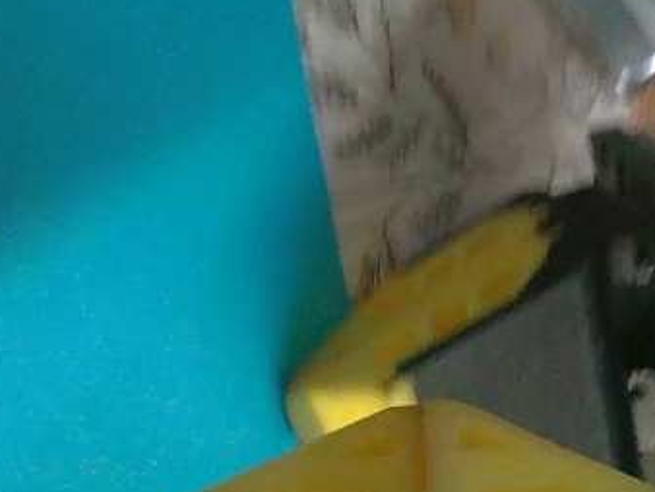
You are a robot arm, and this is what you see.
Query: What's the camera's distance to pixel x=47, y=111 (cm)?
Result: 11.8 centimeters
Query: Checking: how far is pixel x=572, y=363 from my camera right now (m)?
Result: 0.123 meters
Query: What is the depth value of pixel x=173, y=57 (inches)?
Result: 5.1 inches
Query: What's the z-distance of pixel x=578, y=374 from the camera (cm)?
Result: 12.3 centimeters
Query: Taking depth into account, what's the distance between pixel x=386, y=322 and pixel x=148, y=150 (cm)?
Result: 5.7 centimeters
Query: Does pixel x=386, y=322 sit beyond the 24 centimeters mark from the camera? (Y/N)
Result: N
